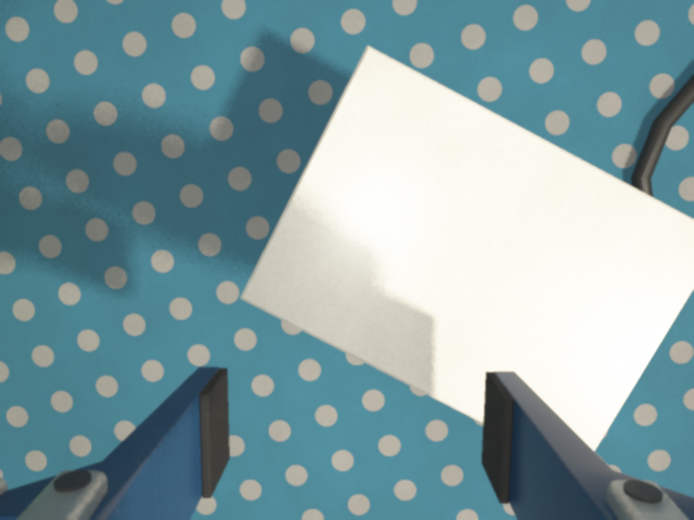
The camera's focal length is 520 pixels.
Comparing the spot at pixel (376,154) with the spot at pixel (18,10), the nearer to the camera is the spot at pixel (376,154).
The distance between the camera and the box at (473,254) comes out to 6 in.
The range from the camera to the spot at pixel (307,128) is 8 in.
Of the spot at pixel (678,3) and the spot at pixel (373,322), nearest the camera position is the spot at pixel (373,322).
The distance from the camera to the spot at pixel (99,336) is 8 in.
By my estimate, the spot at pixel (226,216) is 8 in from the camera.
